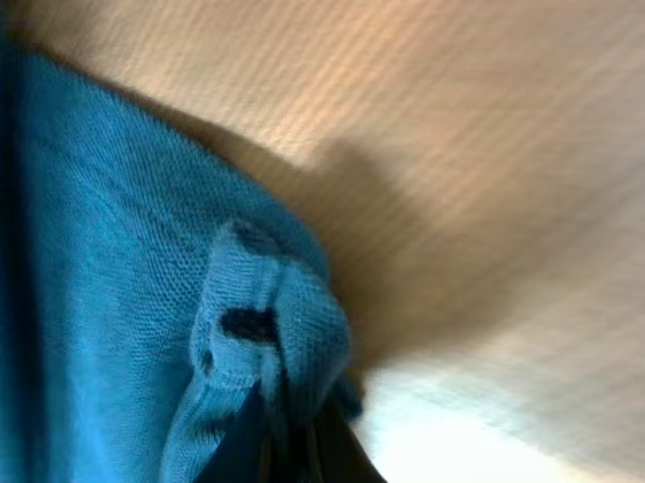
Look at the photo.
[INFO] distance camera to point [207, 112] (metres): 0.087
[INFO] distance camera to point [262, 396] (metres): 0.080
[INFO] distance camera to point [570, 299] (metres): 0.078
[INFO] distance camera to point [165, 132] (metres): 0.087
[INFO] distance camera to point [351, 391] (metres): 0.096
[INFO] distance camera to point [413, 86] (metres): 0.074
